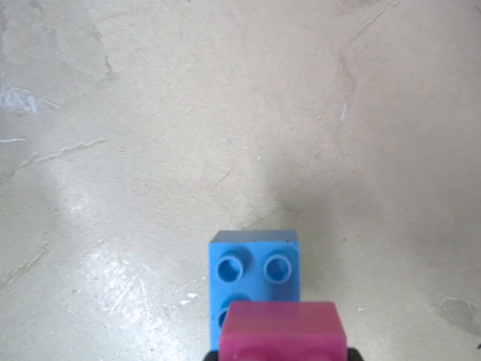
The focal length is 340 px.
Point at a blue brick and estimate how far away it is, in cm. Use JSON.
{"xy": [254, 257], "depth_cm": 11.6}
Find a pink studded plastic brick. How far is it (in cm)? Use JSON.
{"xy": [284, 340], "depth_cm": 8.4}
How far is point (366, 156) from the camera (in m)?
0.17
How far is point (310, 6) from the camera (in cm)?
17.1
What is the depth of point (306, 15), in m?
0.17
